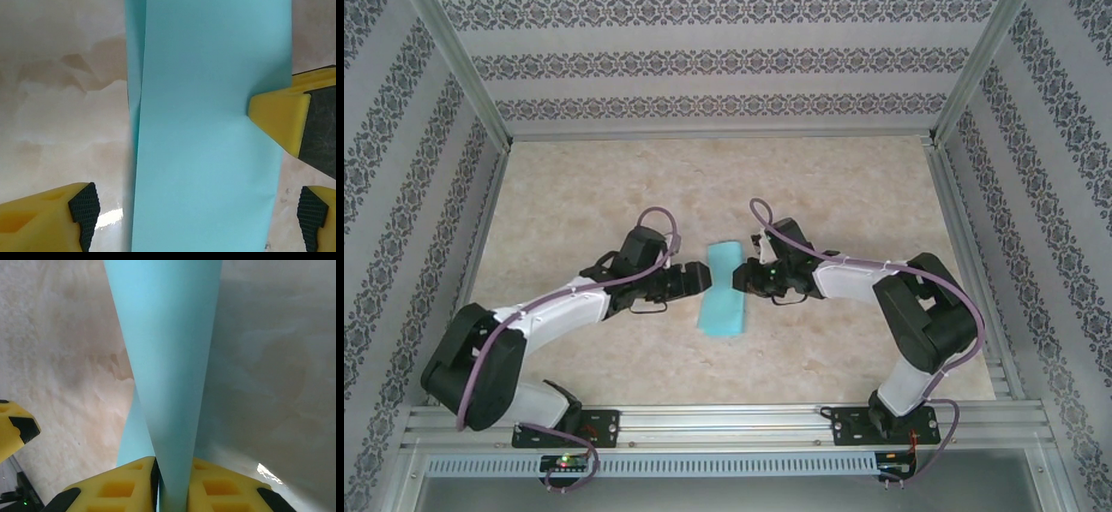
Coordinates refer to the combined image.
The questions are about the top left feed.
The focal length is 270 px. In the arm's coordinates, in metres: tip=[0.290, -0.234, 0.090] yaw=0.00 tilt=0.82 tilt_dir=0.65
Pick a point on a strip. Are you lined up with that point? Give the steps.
Strip: at (208, 103)
Going straight down, the gripper lands at: (109, 159)
Offset right in the image ≈ 0.053 m
Offset up in the image ≈ 0.032 m
Image right, in the arm's axes = (cos(yaw), sin(yaw)) = (cos(0.00), sin(0.00)) = (1.000, 0.000)
Image up, in the arm's axes = (-sin(yaw), cos(yaw)) = (0.000, 1.000)
Move = offset right × image right + offset up × image up = 0.053 × (1.000, 0.000) + 0.032 × (0.000, 1.000) = (0.053, 0.032) m
Goal = tip + move = (0.290, -0.234) + (0.053, 0.032) = (0.343, -0.202) m
Distance to move = √(0.053² + 0.032²) = 0.062 m
Lined up (within 0.02 m)? 0.062 ≥ 0.02, so no
